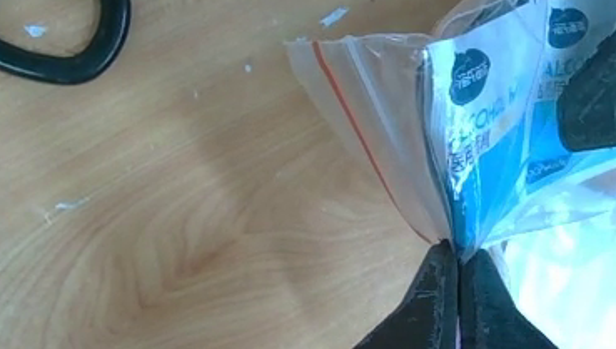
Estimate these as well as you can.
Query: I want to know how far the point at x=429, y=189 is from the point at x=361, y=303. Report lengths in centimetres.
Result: About 7.9cm, straight-line.
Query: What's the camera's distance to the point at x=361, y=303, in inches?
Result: 8.0in or so.
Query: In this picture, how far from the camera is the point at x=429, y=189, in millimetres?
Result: It's about 132mm away.
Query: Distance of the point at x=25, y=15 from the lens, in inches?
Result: Looks like 7.0in.
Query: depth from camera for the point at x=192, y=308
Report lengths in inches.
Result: Approximately 7.5in.
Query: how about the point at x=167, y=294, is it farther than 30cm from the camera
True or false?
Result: False.
